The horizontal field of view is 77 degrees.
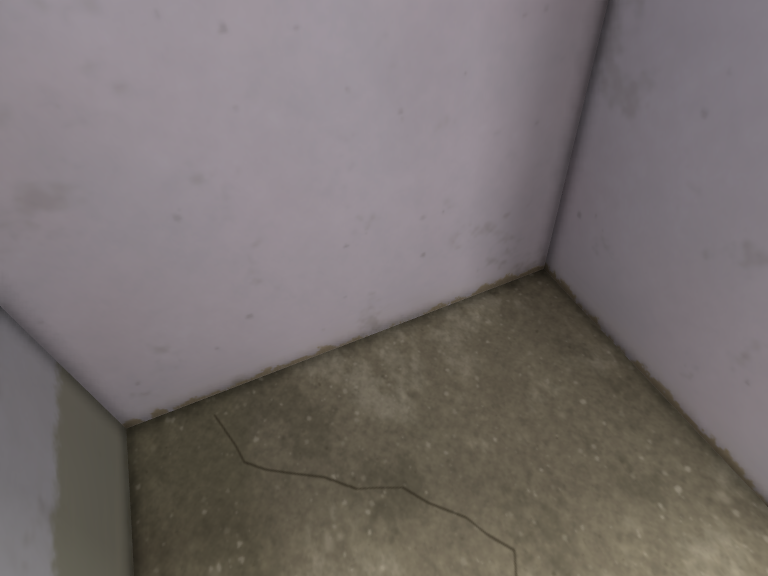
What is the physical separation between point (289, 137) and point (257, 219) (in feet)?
0.49

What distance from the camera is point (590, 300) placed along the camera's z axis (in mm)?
1091

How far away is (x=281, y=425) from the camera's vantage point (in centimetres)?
99.2

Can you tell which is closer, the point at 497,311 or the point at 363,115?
the point at 363,115

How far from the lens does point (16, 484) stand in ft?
2.01

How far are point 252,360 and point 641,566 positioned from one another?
0.79 m

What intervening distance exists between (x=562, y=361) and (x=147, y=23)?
94.0 cm

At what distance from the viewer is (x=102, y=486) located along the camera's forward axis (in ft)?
2.72

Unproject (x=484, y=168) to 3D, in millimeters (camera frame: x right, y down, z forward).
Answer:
(190, -226, 916)

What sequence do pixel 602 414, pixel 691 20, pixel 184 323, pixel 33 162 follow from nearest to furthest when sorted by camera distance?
1. pixel 33 162
2. pixel 691 20
3. pixel 184 323
4. pixel 602 414

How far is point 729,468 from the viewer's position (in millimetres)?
870

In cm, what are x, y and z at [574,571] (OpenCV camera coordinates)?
(30.7, 45.7, 78.1)

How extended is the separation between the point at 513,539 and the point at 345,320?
52.4 cm

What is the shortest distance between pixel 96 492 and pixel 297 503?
33.3 centimetres

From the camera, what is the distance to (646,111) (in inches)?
30.71

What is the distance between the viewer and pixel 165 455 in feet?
3.17

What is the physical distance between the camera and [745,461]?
0.83 m

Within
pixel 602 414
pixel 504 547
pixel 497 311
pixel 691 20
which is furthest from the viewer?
pixel 497 311

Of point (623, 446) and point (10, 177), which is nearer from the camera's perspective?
point (10, 177)

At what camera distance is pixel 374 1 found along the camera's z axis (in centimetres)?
63.8

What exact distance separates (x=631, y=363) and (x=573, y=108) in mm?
539

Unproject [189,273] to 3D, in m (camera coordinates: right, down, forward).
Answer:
(-0.327, -0.024, 0.813)

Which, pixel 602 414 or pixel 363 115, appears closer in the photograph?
pixel 363 115
